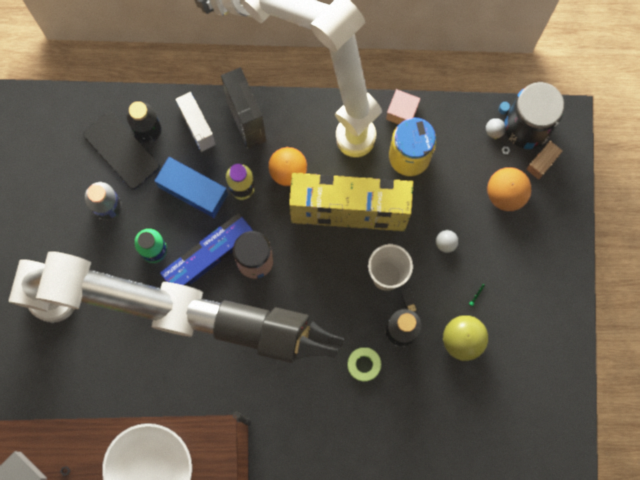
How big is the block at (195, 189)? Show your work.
Physical span ≈ 12.4 cm
Edges: (161, 171), (221, 203)
Span in pixels = √((221 - 161)² + (203 - 171)²) = 68 px
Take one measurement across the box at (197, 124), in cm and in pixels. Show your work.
Physical span ≈ 10.7 cm
Edges: (182, 96), (209, 147)
Span in pixels = √((209 - 182)² + (147 - 96)²) = 58 px
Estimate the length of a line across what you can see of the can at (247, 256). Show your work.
Physical span ≈ 6.4 cm
Edges: (235, 260), (270, 249)
Span in pixels = √((270 - 235)² + (260 - 249)²) = 37 px
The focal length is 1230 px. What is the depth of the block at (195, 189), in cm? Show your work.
Distance = focal length · physical span / span in pixels = 1230 · 12.4 / 68 = 224.3 cm
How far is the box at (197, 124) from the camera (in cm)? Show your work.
Distance = focal length · physical span / span in pixels = 1230 · 10.7 / 58 = 226.9 cm
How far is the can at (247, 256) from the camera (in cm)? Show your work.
Distance = focal length · physical span / span in pixels = 1230 · 6.4 / 37 = 212.8 cm
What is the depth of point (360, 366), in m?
2.211
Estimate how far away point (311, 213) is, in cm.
216.1
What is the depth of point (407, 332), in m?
2.094
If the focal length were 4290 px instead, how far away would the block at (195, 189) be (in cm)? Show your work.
Distance = focal length · physical span / span in pixels = 4290 · 12.4 / 68 = 782.3 cm
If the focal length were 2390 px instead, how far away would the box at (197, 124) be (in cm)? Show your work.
Distance = focal length · physical span / span in pixels = 2390 · 10.7 / 58 = 440.9 cm
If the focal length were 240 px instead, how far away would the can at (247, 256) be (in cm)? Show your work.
Distance = focal length · physical span / span in pixels = 240 · 6.4 / 37 = 41.5 cm
